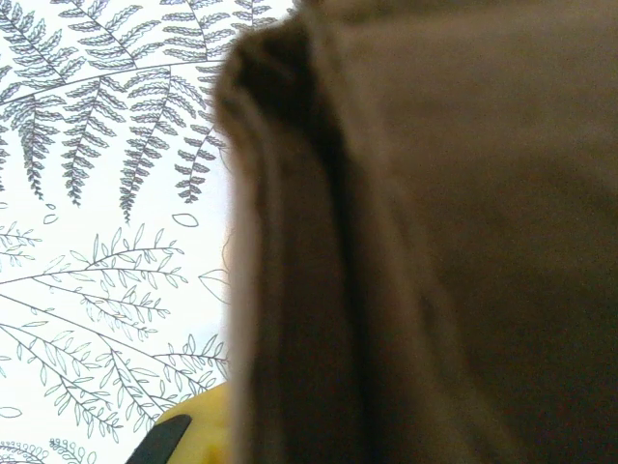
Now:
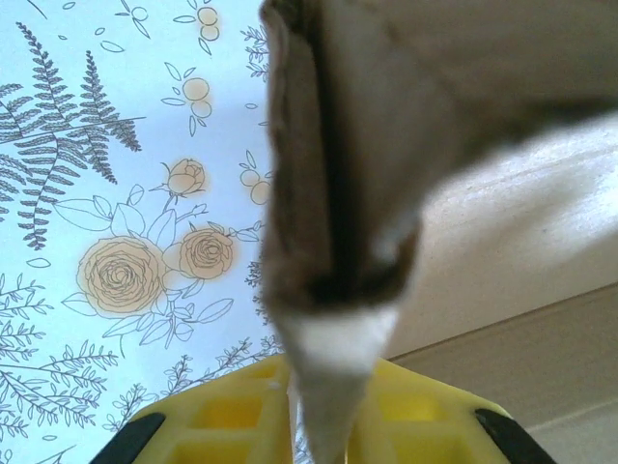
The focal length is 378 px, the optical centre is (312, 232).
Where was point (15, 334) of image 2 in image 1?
[137, 305]
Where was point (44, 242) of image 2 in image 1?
[198, 194]
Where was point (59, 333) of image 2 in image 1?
[185, 317]
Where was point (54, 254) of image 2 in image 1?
[205, 213]
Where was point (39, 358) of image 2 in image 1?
[155, 342]
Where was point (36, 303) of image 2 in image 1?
[169, 270]
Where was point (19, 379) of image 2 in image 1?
[128, 363]
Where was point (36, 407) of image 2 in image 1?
[137, 406]
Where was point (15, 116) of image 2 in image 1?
[206, 34]
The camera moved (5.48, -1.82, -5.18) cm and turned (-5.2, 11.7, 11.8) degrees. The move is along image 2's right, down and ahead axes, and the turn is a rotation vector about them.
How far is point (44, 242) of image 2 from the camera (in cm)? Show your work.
Same point in image 1: (198, 194)
Lens distortion: small
With the camera's turn undone = (198, 194) rotated by (5.2, -11.7, -11.8) degrees = (96, 189)
Disparity in y = 189 - 242 = -53 px
Pixels from centre = 189 - 232 = -43 px
Depth = (focal length × move down - pixels from centre × move ahead) / disparity = (378 × (-1.82) - (-43) × (-5.18)) / (-53) = (-687.96 - 222.74) / (-53) = -910.7 / (-53) = 17.2 cm
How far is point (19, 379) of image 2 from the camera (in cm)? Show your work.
Same point in image 1: (128, 363)
Lens distortion: small
With the camera's turn undone = (128, 363) rotated by (5.2, -11.7, -11.8) degrees = (62, 385)
Disparity in x = 62 - 19 = 43 px
Pixels from centre = 62 - 312 = -250 px
Depth = (focal length × move right - pixels from centre × move ahead) / disparity = (378 × 5.48 - (-250) × (-5.18)) / 43 = (2071.44 - 1295) / 43 = 776.44 / 43 = 18.1 cm
